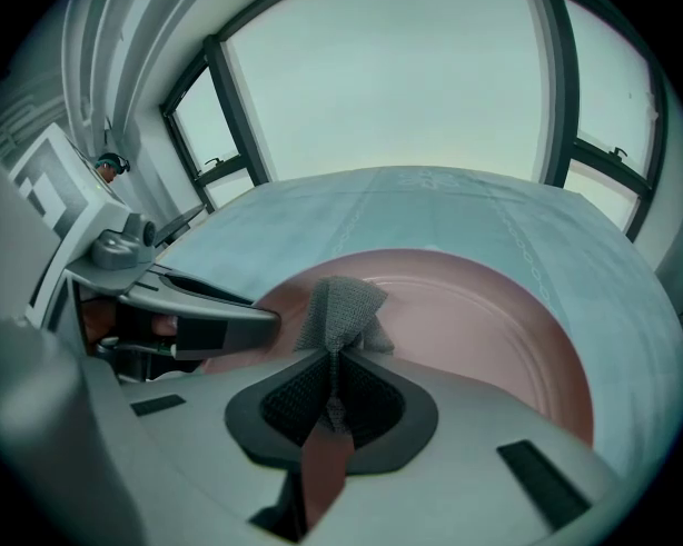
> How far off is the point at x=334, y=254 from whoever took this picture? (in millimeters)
215
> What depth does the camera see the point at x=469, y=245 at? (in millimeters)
179
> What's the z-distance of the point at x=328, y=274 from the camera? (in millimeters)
147
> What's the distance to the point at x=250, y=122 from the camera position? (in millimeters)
773
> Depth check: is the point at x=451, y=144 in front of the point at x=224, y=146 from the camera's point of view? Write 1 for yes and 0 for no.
1
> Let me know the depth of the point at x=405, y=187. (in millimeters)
334
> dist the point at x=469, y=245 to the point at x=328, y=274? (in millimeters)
177
